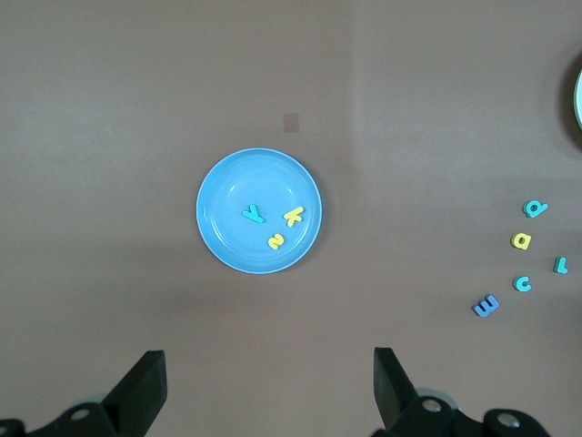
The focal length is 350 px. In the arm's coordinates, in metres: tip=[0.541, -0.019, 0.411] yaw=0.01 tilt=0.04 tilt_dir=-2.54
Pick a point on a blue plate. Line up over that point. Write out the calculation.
Blue plate: at (259, 199)
Spot straight below the gripper: (296, 233)
Gap right in the picture ≈ -0.057 m
Gap up in the picture ≈ 0.056 m
Picture right, in the arm's axes = (cos(yaw), sin(yaw)) = (cos(0.01), sin(0.01)) = (1.000, 0.010)
Picture up, in the arm's axes = (-sin(yaw), cos(yaw)) = (-0.010, 1.000)
Move = gap right · picture right + gap up · picture up = -0.057 · (1.000, 0.010) + 0.056 · (-0.010, 1.000) = (-0.058, 0.055) m
New position = tip + move = (0.541, -0.019) + (-0.058, 0.055) = (0.483, 0.036) m
Length of the move = √((-0.058)² + 0.055²) = 0.080 m
Lined up already (within 0.02 m)? 0.080 ≥ 0.02, so no
